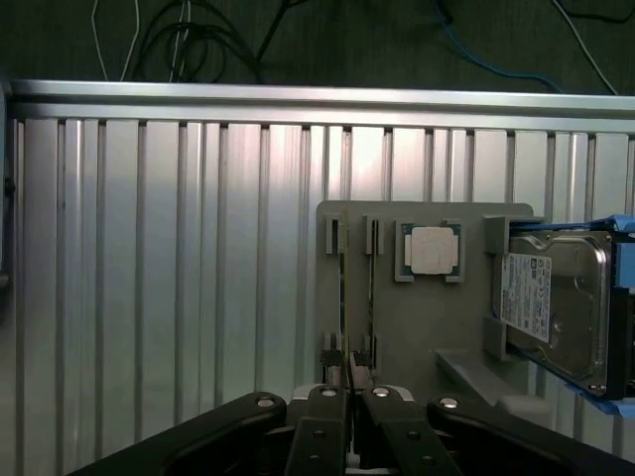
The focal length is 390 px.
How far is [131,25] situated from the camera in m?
1.25

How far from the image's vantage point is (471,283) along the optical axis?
373 millimetres

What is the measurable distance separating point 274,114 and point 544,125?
0.26m

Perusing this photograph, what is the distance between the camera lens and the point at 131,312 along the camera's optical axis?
38.3 cm

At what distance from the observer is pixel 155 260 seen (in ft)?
1.25

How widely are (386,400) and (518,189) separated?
0.34m

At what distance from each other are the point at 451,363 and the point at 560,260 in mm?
132

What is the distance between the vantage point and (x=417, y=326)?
374 mm

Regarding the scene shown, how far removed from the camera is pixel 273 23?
1129mm

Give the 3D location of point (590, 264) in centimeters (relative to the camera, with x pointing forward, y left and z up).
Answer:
(23.7, -16.8, -1.3)

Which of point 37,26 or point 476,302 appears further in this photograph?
point 37,26

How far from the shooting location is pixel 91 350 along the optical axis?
38.3 cm

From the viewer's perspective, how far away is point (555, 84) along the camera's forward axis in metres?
1.23

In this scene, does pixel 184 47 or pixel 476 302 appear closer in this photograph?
pixel 476 302

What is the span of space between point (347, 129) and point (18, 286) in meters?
0.36

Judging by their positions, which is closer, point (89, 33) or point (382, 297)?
point (382, 297)

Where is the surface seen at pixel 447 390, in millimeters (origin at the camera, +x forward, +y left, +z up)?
(375, -127, -142)
